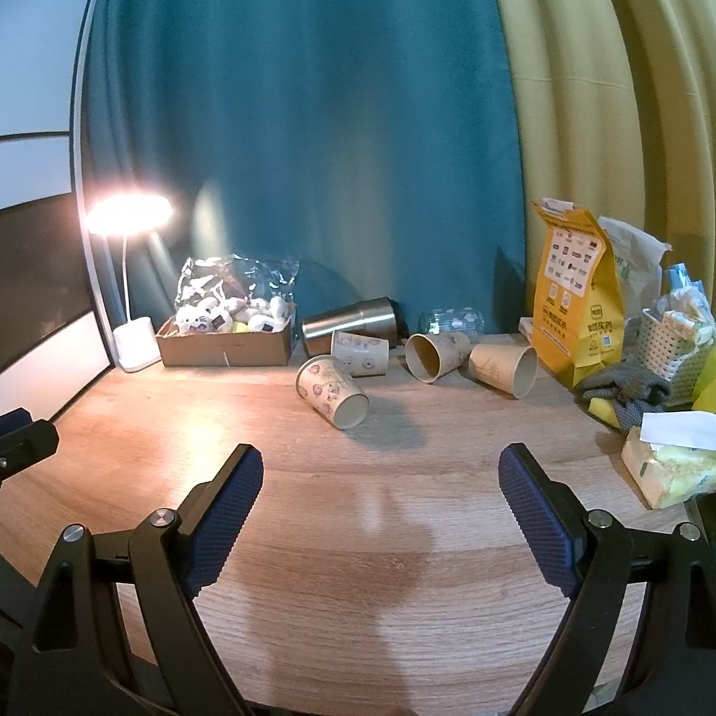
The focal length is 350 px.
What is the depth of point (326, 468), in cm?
35.2
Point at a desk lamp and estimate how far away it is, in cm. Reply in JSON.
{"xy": [126, 215], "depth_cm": 43.4}
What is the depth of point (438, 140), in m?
0.502
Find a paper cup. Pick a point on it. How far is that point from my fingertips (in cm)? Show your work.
Where the fingertips would meet: at (386, 446), depth ≈ 12.9 cm
Paper cup: at (324, 382), depth ≈ 41.0 cm
Ahead = object depth - fingertip depth = 41.0 - 12.9 = 28.1 cm
Right of the fingertips ≈ -7.2 cm
Down from the fingertips ≈ 0.2 cm
Distance = √(ahead² + right² + down²) = √(28.1² + (-7.2)² + 0.2²) = 29.0 cm
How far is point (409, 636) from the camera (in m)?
0.185
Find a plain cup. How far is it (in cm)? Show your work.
Location: (364, 355)
Edge pixels: (330, 350), (388, 361)
Size in pixels = √((388 - 330)² + (361 - 350)²) = 59 px
Actual size ≈ 8.5 cm
Depth = focal length × actual size / size in pixels = 350 × 8.5 / 59 = 50.4 cm
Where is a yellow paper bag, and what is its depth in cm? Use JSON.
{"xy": [578, 309], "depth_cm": 41.1}
